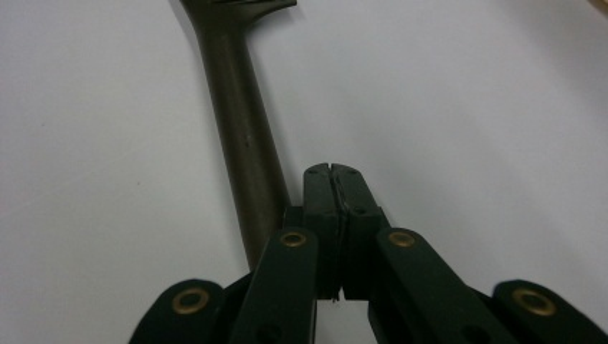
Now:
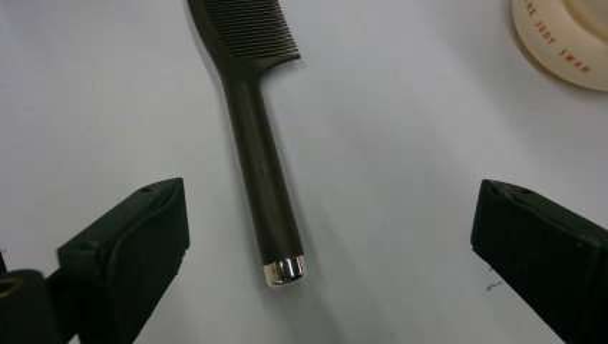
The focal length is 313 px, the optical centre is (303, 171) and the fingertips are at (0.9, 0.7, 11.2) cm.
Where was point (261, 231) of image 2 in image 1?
[247, 227]
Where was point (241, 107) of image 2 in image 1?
[220, 64]
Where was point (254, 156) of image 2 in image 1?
[237, 125]
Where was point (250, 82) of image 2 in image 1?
[231, 32]
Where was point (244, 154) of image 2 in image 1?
[224, 123]
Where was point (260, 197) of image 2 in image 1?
[245, 178]
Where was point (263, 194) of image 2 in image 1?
[248, 174]
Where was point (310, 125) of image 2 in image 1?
[311, 88]
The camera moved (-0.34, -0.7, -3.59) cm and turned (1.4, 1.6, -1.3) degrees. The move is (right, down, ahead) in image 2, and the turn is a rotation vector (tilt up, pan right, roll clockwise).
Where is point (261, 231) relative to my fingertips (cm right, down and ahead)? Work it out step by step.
Match in image 1: (247, 227)
Lens distortion: small
Without the rotation = (247, 227) rotated by (-1.4, -1.6, 1.3) degrees = (236, 234)
Parallax in x = 236 - 261 = -25 px
Pixels from centre = 236 - 303 = -67 px
Depth = (focal length * move right - pixels from centre * move ahead) / parallax = (313 * (-0.34) - (-67) * (-3.59)) / (-25) = (-106.42 - 240.53) / (-25) = -346.95 / (-25) = 13.9 cm
Right of the camera = (x - centre x) * depth / focal length = (261 - 303) * 13.9 / 313 = -1.9 cm
Down from the camera = (y - centre y) * depth / focal length = (231 - 171) * 13.9 / 313 = 2.7 cm
From the fingertips = (right, down, depth) - fingertips = (-1.9, 2.7, 13.9) - (0.9, 0.7, 11.2) = (-2.8, 2.0, 2.7) cm
Would the fingertips close on that exact spot? no
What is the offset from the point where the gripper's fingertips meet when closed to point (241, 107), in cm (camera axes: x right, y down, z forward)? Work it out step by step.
Match in image 1: (220, 64)
Lens distortion: small
Without the rotation = (220, 64) rotated by (-1.4, -1.6, 1.3) degrees = (214, 70)
Parallax in y = 70 - 107 = -37 px
Pixels from centre = 70 - 171 = -101 px
Depth = (focal length * move down - pixels from centre * move ahead) / parallax = (313 * (-0.7) - (-101) * (-3.59)) / (-37) = (-219.1 - 362.59) / (-37) = -581.69 / (-37) = 15.7 cm
Right of the camera = (x - centre x) * depth / focal length = (241 - 303) * 15.7 / 313 = -3.1 cm
Down from the camera = (y - centre y) * depth / focal length = (107 - 171) * 15.7 / 313 = -3.2 cm
From the fingertips = (right, down, depth) - fingertips = (-3.1, -3.2, 15.7) - (0.9, 0.7, 11.2) = (-4.0, -3.9, 4.5) cm
Would the fingertips close on that exact spot? no
